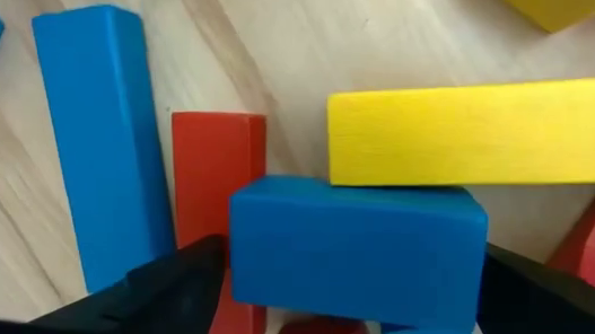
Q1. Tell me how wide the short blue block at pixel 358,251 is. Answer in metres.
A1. Best guess: 0.030 metres.

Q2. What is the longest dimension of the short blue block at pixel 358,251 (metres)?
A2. Probably 0.057 metres.

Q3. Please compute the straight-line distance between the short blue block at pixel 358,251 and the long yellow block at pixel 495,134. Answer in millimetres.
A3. ~40 millimetres

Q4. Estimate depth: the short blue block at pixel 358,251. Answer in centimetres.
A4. Estimated at 8.2 centimetres.

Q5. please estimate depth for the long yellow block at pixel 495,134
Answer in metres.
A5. Looks like 0.081 metres.

